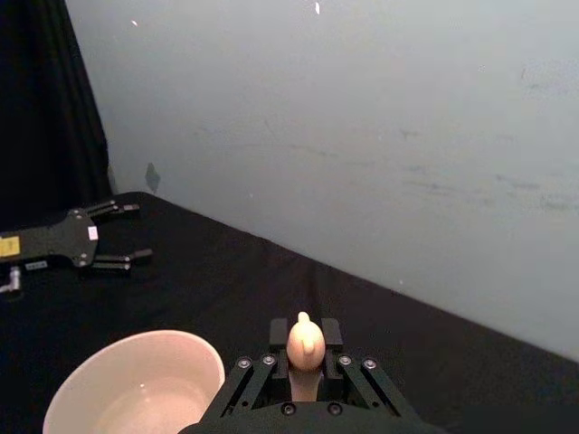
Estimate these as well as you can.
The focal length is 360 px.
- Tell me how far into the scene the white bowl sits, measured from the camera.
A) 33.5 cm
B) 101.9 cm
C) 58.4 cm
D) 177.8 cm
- A) 33.5 cm
